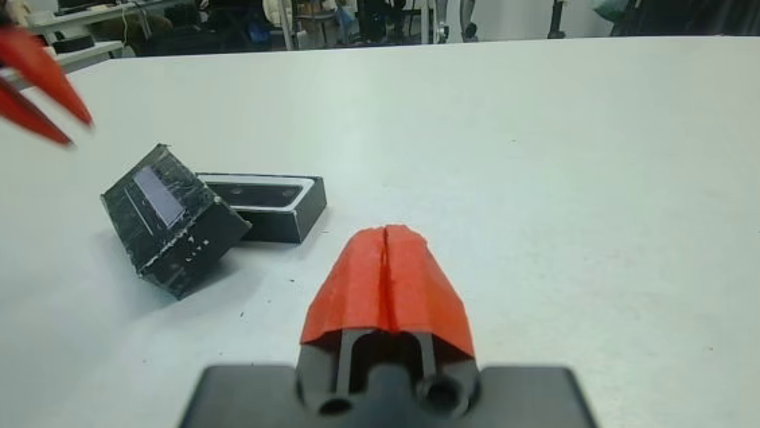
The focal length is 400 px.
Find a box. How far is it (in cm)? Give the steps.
Position in the image: (175, 228)
Opposite edges: (131, 257), (204, 184)
Apparent span = sqrt((204 - 131)^2 + (257 - 184)^2) = 103 px
Real span: about 5.3 cm
Depth = focal length * real span / apparent span = 400 * 5.3 / 103 = 20.6 cm
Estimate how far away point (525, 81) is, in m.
0.450
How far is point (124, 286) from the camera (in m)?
0.224
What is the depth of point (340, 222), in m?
0.255
